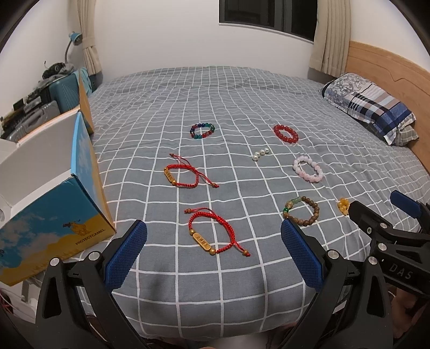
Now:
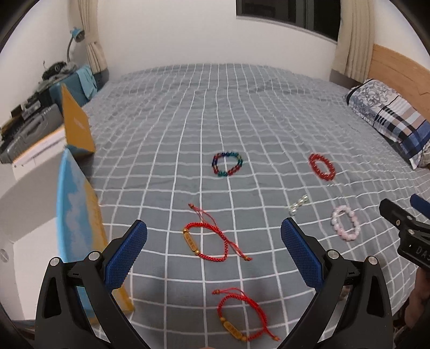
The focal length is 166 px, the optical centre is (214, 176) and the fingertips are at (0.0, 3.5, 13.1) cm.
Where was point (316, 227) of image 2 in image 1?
[278, 170]
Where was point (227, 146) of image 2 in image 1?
[203, 121]
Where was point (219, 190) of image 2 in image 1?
[194, 145]
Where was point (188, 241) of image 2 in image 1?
[167, 175]
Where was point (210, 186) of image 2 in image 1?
[187, 143]
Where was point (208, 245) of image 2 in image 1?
[183, 178]
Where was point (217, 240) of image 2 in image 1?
[191, 175]
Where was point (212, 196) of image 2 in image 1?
[189, 148]
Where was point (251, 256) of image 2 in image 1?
[218, 184]
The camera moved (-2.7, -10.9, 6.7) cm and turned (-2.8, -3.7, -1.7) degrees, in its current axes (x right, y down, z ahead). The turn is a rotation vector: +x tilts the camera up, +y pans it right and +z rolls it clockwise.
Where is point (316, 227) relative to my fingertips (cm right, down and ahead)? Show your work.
In image 1: (278, 170)
Lens distortion: too large to triangulate
Estimated depth ≈ 22.6 cm
Right of the camera ≈ 16.9 cm
Down from the camera ≈ 8.4 cm
From the fingertips = (right, down, depth) - fingertips = (16.9, 8.4, 22.6) - (0.0, 3.5, 13.1) = (16.9, 4.9, 9.5) cm
Would closing now pinch that exact spot? no
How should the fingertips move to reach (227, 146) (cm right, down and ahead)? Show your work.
In image 1: (203, 121)
Lens distortion: too large to triangulate
Estimated depth ≈ 37.6 cm
Right of the camera = (x - centre x) × depth / focal length = (227 - 214) × 37.6 / 166 = 2.9 cm
Down from the camera = (y - centre y) × depth / focal length = (146 - 176) × 37.6 / 166 = -6.8 cm
From the fingertips = (right, down, depth) - fingertips = (2.9, -6.8, 37.6) - (0.0, 3.5, 13.1) = (2.9, -10.3, 24.5) cm
Would closing now pinch that exact spot? no
